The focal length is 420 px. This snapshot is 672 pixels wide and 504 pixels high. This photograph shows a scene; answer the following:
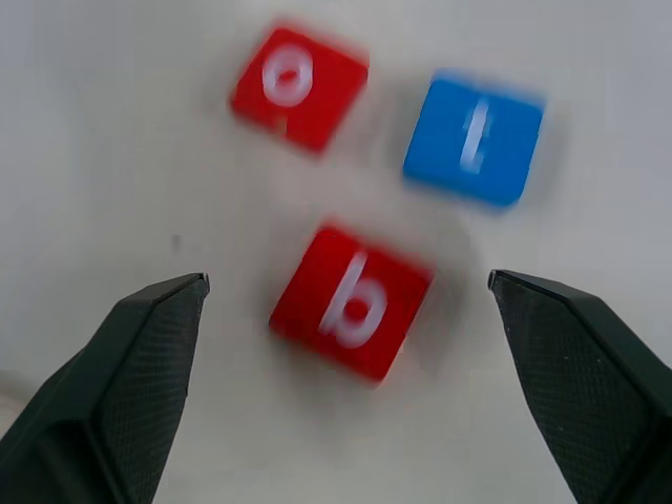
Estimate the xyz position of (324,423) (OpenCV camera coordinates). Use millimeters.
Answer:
(-2, 48, 116)

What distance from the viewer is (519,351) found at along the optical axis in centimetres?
9.1

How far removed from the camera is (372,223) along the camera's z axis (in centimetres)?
12.6

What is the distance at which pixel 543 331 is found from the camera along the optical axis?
0.262ft

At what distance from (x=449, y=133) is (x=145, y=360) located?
96 mm

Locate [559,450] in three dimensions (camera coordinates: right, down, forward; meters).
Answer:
(0.042, 0.036, 0.074)

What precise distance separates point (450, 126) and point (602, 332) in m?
0.07

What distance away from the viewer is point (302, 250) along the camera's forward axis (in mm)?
126

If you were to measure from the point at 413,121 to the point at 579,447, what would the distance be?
10.0cm

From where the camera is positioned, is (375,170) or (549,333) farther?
(375,170)

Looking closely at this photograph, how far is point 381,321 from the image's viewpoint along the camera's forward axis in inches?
4.23

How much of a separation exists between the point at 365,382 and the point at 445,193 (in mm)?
61

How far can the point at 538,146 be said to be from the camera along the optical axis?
0.13 meters

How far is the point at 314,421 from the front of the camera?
4.59 inches

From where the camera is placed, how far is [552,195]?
4.88 inches

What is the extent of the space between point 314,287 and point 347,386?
3.0 centimetres

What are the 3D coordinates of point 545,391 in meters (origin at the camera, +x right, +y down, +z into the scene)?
(0.041, 0.027, 0.079)

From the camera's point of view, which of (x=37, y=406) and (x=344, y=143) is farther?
(x=344, y=143)

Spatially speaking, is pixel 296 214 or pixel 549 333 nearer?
pixel 549 333

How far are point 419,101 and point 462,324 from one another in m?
0.07

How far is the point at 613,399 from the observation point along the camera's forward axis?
6.1 centimetres
